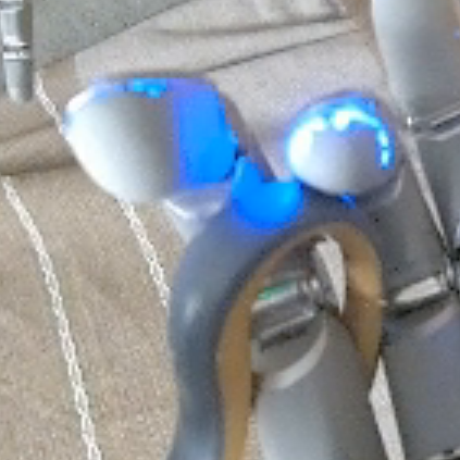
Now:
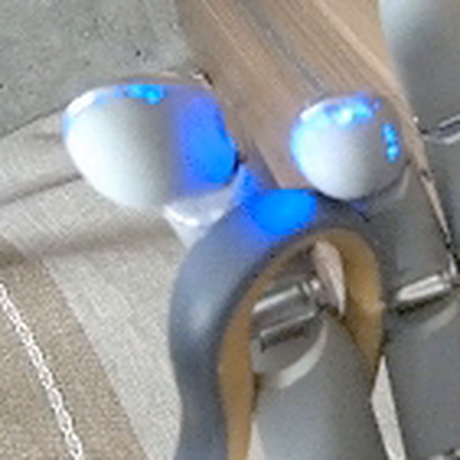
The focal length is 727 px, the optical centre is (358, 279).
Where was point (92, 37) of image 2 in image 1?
out of view
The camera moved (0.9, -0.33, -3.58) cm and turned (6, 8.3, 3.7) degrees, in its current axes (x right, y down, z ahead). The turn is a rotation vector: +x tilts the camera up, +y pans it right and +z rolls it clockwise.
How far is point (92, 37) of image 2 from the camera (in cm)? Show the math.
Match in image 1: out of view, so can't triangulate
Depth by eye: about 94.0 cm
